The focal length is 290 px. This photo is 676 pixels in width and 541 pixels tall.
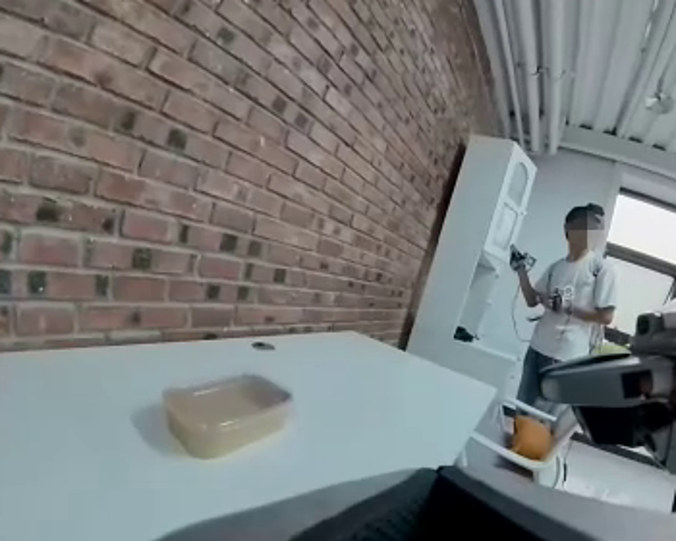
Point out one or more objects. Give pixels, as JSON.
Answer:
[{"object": "table", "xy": [12, 458]}, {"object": "container", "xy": [230, 414]}]

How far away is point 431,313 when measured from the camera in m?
1.495

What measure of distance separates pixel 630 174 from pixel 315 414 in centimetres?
329.8

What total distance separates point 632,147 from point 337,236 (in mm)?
2947

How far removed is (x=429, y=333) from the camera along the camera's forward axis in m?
1.481

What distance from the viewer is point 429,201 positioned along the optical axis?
1.475 meters

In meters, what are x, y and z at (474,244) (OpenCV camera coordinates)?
(0.694, -0.158, 1.425)

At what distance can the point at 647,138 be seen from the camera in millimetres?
1642

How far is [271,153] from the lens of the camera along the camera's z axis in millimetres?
748

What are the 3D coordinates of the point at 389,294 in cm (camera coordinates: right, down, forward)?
(23.7, 11.1, 137.9)

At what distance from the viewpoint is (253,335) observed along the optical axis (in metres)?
0.832

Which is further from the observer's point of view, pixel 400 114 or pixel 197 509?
pixel 400 114

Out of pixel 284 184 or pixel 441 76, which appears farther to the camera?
pixel 441 76

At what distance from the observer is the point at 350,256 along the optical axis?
1090mm

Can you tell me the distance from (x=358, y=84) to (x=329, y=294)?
0.686 metres

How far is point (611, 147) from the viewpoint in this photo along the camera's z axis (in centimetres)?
192.2

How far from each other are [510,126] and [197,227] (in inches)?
101.48

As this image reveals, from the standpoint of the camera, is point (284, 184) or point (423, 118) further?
point (423, 118)
